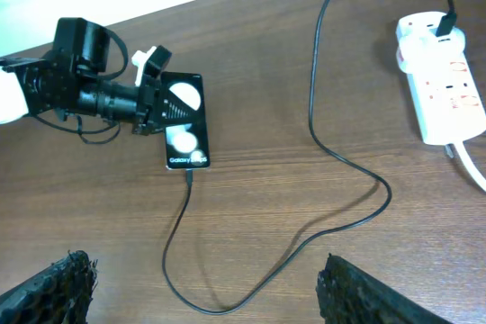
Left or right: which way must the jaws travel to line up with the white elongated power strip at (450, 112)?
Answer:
Right.
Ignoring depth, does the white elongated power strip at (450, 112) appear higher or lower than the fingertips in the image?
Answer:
Higher.
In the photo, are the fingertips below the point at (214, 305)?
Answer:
No.
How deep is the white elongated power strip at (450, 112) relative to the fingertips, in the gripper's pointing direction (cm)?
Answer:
29.6 centimeters.
